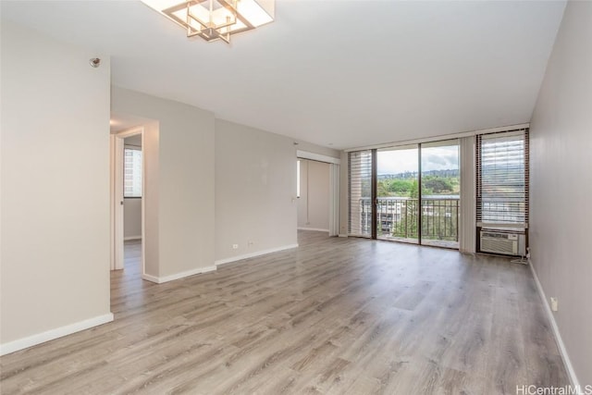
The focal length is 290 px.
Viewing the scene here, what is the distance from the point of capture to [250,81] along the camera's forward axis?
3205 mm

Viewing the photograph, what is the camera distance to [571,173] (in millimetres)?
1862

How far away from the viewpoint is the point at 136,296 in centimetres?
328

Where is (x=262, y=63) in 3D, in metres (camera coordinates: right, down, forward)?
(-0.32, -1.27, 2.75)

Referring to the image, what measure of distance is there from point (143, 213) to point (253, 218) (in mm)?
1932

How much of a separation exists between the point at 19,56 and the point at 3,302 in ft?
6.00

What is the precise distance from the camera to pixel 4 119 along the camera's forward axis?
6.93ft

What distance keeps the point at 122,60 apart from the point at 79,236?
5.45ft

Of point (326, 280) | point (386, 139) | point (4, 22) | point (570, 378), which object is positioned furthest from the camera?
point (386, 139)

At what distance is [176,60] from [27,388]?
2.66m

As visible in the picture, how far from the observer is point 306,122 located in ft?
16.4

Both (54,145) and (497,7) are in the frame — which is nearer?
(497,7)

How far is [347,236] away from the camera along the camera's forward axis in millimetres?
7781

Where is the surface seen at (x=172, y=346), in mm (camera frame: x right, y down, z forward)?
(-931, 1123, 2184)

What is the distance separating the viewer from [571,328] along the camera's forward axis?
183 centimetres

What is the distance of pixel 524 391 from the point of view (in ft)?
5.44

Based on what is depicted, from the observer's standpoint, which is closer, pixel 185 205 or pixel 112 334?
pixel 112 334

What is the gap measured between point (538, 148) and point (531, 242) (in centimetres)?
185

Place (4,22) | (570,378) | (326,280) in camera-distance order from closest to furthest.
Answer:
1. (570,378)
2. (4,22)
3. (326,280)

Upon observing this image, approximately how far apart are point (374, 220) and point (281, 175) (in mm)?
2818

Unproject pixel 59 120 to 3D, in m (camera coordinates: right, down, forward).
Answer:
(-1.94, -0.63, 2.38)

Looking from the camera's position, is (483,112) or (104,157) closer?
(104,157)

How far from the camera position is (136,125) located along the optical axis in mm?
3957
